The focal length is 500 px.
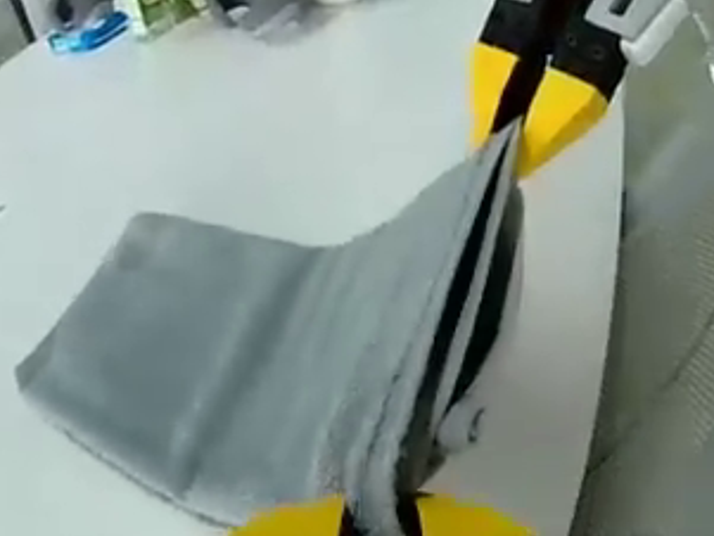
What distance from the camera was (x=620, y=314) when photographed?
0.296 metres

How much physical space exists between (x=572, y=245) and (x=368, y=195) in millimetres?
160

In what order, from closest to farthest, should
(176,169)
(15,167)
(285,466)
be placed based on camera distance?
(285,466), (176,169), (15,167)

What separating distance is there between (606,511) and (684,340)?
0.110m

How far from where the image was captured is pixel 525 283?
0.317 meters

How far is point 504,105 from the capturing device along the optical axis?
0.188m

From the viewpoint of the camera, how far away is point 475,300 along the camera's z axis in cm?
13.7

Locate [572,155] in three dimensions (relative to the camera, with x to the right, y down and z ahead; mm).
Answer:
(188, -100, 405)

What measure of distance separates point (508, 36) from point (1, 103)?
88.9 cm

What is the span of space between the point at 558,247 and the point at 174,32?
2.325 feet

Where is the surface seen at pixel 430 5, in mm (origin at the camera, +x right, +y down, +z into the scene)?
(102, -390, 670)

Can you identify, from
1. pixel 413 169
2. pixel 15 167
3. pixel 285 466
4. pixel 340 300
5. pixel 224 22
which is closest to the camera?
pixel 285 466

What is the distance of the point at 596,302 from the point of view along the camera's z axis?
301 mm

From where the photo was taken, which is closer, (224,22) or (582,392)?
(582,392)

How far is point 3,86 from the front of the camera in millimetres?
756

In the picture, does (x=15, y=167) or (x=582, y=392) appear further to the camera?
(x=15, y=167)

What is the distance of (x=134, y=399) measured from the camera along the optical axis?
0.936 ft

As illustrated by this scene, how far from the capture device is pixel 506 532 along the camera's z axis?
85 mm

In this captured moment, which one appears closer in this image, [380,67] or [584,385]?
[584,385]

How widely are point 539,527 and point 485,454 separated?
1.97 inches

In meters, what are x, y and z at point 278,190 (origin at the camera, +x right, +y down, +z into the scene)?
(-0.065, -0.063, 0.407)

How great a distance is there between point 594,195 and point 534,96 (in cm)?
21.4

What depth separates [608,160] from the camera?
395 millimetres
